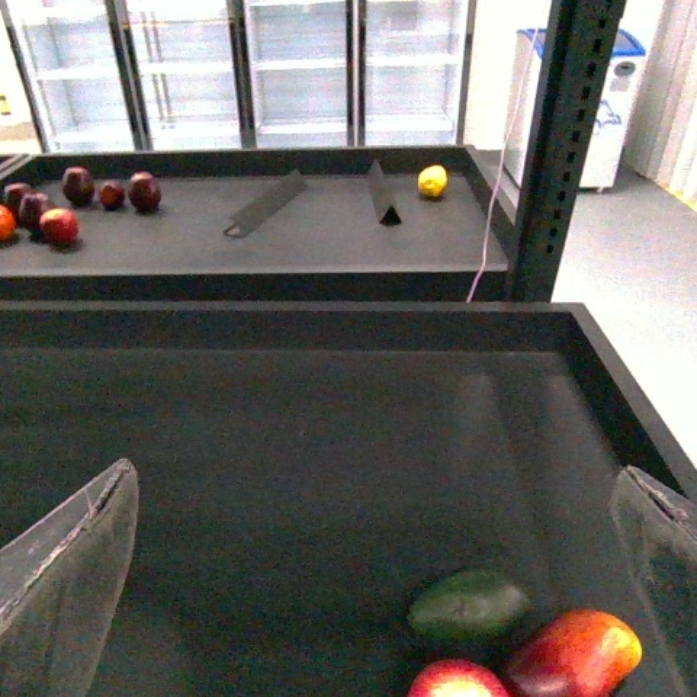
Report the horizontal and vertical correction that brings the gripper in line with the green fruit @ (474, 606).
Right by 10.9 cm and down by 33.6 cm
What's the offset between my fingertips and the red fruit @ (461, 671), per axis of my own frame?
Right by 8.4 cm, down by 31.8 cm and forward by 15.8 cm
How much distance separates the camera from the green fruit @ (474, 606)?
Approximately 46.2 cm
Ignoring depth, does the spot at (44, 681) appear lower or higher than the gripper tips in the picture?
Lower
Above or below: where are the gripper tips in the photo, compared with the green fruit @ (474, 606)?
Above
